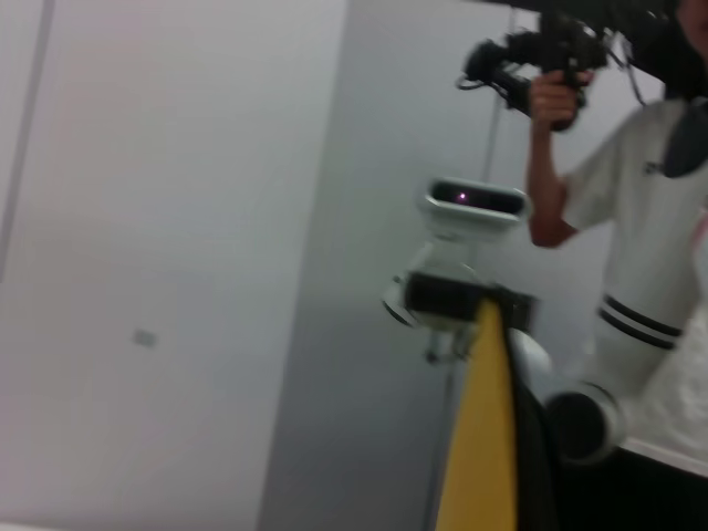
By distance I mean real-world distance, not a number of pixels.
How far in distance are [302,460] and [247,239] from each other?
2.184 ft

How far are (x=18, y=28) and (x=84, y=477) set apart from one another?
1.832 feet

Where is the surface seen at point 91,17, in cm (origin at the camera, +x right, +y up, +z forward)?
(-32.4, 32.1, 86.5)

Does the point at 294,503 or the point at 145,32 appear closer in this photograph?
the point at 145,32

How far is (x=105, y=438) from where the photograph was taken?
34.44 inches

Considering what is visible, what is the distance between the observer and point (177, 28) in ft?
2.932

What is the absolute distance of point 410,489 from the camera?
1.474 meters

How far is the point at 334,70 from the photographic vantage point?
0.949 metres

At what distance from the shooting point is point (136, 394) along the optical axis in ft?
2.900

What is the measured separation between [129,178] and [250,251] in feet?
0.595

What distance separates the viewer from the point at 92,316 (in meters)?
0.870

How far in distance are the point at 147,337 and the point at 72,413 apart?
13.0 cm

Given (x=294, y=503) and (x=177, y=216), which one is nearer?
(x=177, y=216)

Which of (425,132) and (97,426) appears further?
(425,132)

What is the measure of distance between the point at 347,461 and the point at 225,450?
22.52 inches

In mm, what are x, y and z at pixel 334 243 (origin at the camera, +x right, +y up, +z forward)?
(-25, 53, 1423)

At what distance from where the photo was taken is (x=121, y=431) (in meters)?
0.880

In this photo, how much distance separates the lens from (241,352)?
91.9 cm

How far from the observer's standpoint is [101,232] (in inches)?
34.31

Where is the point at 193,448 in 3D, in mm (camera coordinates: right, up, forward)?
(-205, -240, 904)

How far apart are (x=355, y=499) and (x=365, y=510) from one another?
0.109 feet
